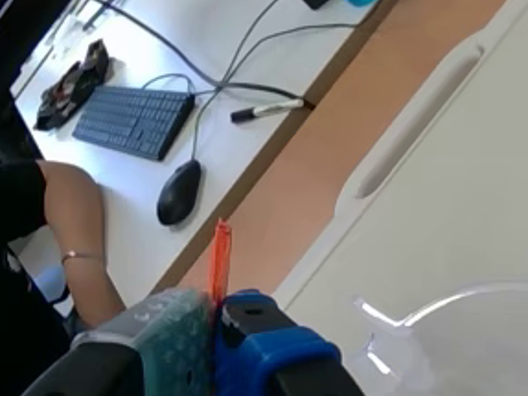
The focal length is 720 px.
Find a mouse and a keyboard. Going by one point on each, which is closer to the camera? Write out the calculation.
Mouse: at (183, 188), depth ~ 97.7 cm
Keyboard: at (133, 120), depth ~ 121.7 cm
Compare the depths: 97.7 < 121.7
Answer: mouse
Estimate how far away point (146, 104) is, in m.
1.21
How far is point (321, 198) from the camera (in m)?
0.81
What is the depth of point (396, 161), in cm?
40.2
